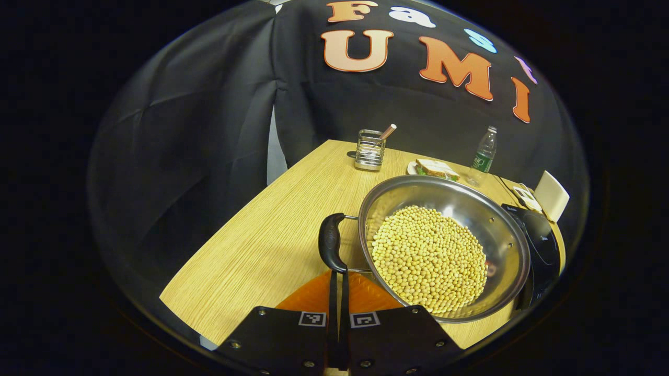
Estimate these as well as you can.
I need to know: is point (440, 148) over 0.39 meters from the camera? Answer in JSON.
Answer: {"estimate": true}
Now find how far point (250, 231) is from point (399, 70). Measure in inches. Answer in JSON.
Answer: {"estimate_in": 31.4}
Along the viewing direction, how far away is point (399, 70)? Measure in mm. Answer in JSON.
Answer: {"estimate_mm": 484}
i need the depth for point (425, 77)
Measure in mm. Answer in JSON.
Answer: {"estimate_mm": 463}
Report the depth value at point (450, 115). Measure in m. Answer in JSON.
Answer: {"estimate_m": 0.523}
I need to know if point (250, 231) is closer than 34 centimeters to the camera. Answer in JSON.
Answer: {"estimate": true}
